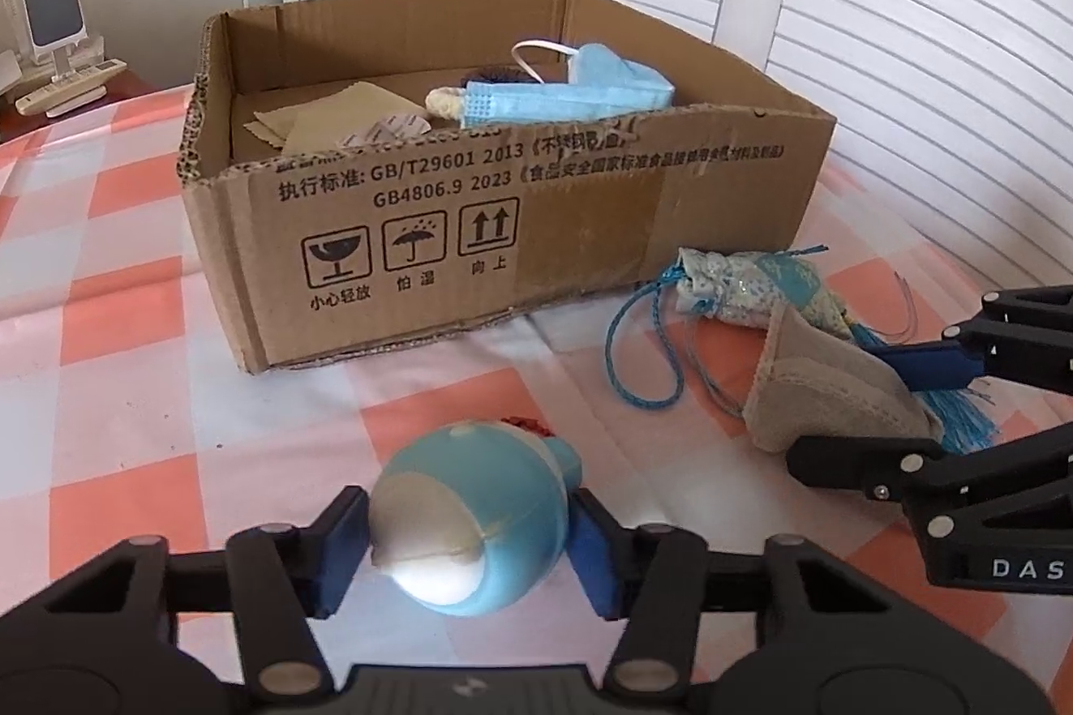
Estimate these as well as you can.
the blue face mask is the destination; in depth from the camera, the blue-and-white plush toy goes farther
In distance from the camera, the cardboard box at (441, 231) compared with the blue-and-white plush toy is farther.
